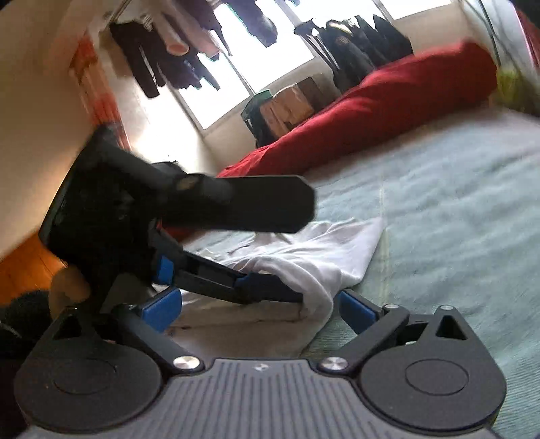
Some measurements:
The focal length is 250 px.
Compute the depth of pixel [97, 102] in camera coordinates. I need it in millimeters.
1525
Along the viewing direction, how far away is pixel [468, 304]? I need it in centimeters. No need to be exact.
11
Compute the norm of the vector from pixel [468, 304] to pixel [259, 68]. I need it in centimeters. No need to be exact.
261
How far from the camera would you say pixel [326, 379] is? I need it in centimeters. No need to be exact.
5
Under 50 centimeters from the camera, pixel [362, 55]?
No
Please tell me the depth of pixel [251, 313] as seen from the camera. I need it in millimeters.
196
